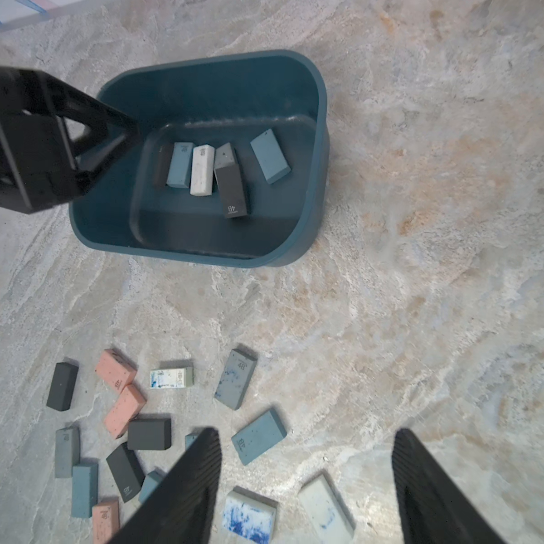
whats the distance to the light-blue eraser at 266,148 from the gripper fingers 258mm.
If I'm looking through this camera, how far away is the blue-stained eraser at 263,433? 259mm.
The dark eraser at 66,371 vs. the white eraser at 202,153 — which is nearer the gripper? The white eraser.
Compared with the jaws, is the blue-stained eraser at 263,433 on the left or the right? Left.
